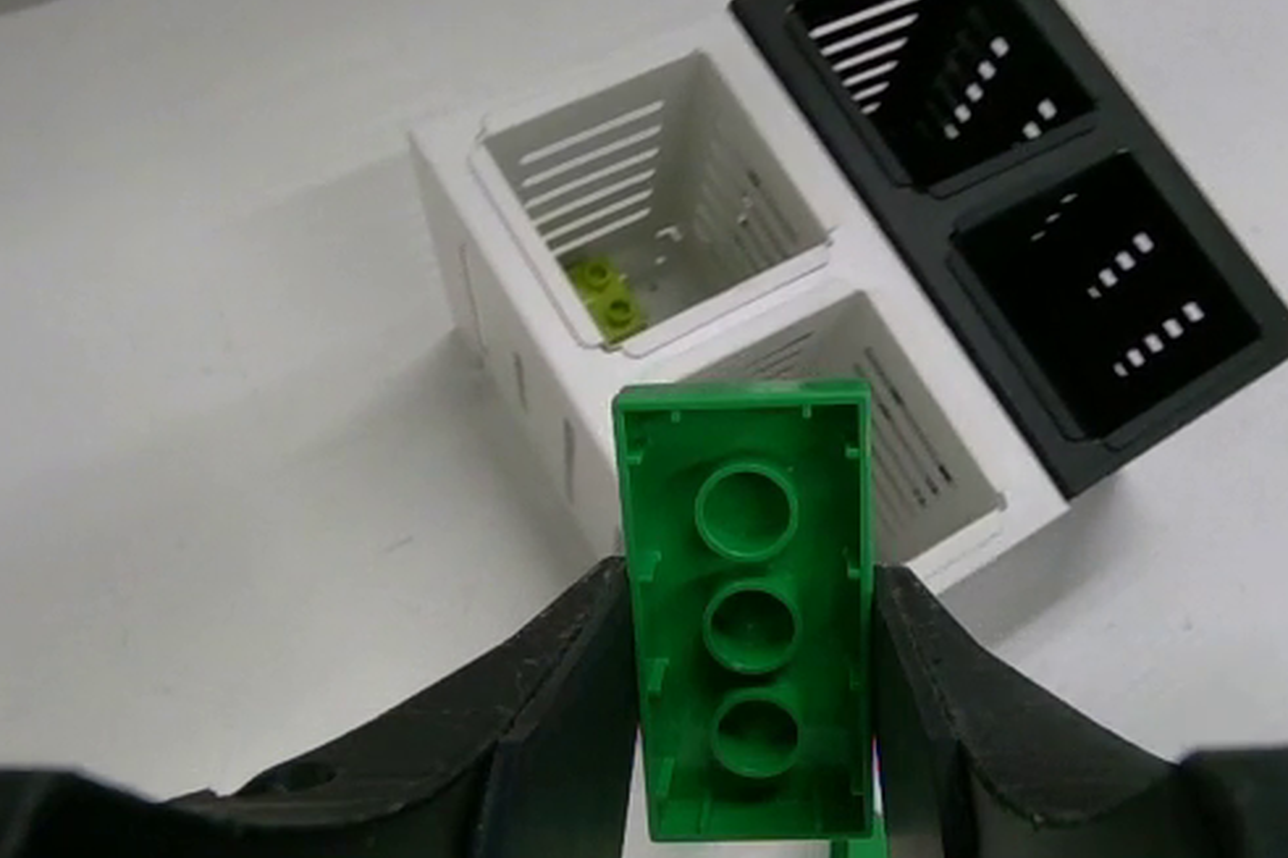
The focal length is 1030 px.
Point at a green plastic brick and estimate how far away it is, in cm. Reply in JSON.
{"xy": [743, 481], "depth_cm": 13.3}
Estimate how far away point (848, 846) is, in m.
0.355
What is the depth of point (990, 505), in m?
0.295
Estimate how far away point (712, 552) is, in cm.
13.6
